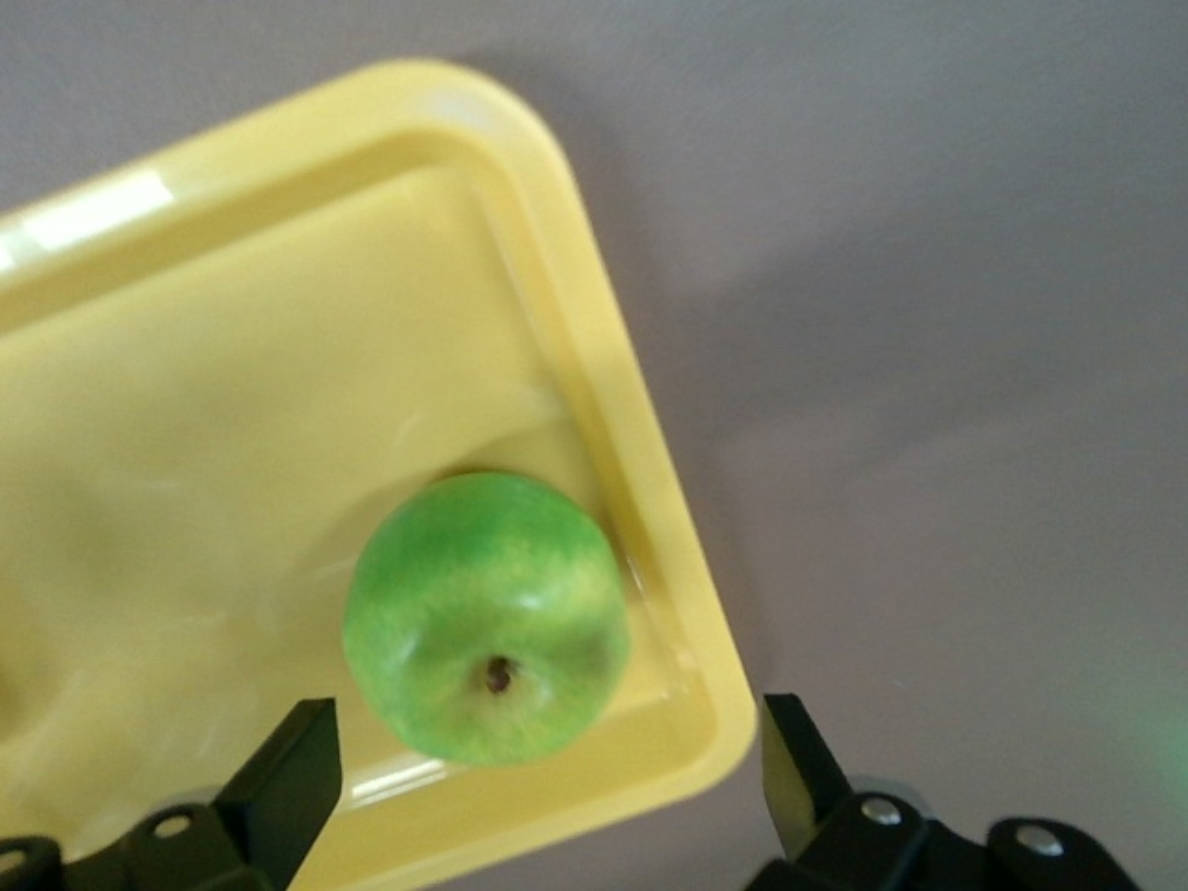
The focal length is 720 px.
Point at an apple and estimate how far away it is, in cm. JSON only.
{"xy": [489, 615], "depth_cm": 17.9}
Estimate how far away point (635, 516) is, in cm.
22.0
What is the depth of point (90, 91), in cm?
17.7
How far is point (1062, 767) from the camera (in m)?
0.345
